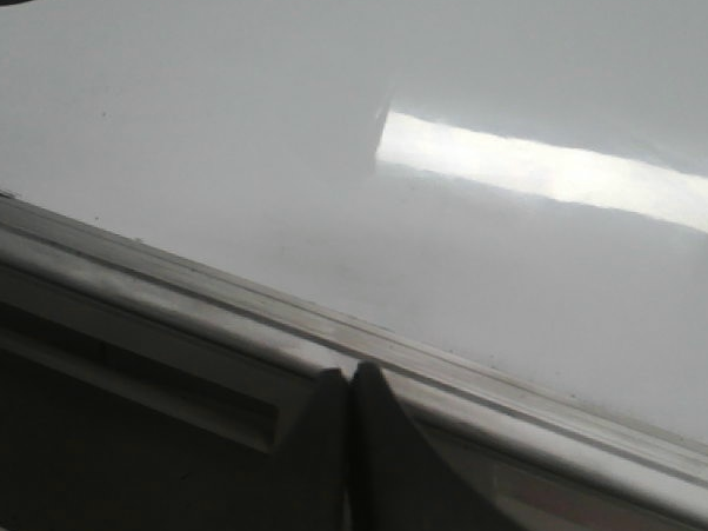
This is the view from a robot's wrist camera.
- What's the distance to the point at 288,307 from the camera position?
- 17.6 cm
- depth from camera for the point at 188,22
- 22.2 cm
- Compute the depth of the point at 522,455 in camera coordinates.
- 15.1 cm
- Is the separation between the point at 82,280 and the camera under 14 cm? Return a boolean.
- false
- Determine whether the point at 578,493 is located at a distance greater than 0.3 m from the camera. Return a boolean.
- false
